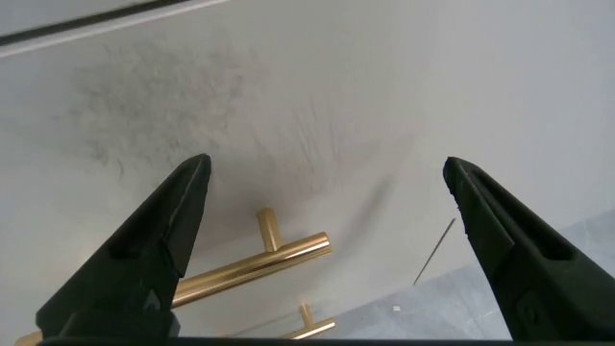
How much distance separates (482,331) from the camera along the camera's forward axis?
513mm

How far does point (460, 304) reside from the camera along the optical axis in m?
0.54

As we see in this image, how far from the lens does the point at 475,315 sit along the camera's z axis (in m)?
0.53

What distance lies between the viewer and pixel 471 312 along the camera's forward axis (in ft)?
1.73

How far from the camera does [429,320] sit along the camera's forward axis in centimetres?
53.0

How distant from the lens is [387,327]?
1.743 feet

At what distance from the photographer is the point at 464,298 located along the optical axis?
21.36 inches
